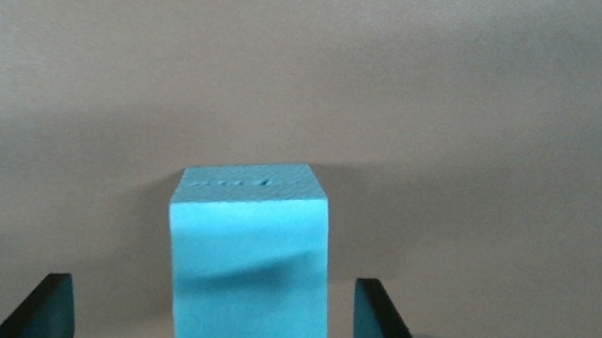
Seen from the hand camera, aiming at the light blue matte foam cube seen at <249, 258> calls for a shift up.
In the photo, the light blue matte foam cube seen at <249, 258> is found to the right of the gripper.
